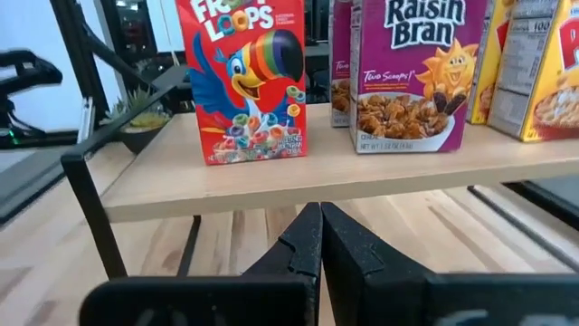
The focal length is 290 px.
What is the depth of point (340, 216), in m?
0.090
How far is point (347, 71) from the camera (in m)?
0.250
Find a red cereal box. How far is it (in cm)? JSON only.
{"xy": [242, 33], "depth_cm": 17.5}
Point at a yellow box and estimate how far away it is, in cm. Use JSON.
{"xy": [536, 100], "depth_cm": 20.8}
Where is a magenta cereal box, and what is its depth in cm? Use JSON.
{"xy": [414, 39], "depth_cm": 18.0}
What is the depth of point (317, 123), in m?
0.285
